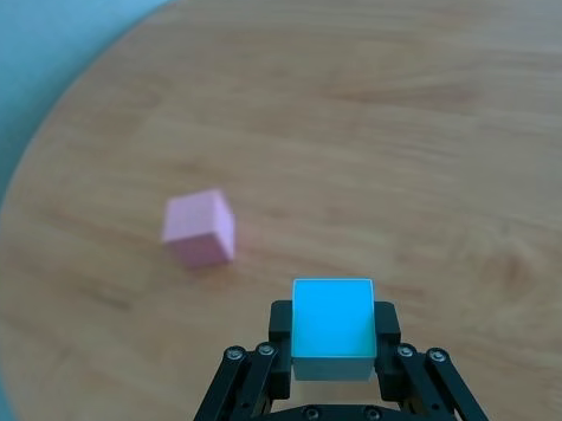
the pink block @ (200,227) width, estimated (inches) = 1.7
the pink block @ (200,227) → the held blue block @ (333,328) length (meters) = 0.111
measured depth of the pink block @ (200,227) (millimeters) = 248
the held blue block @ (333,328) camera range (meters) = 0.163
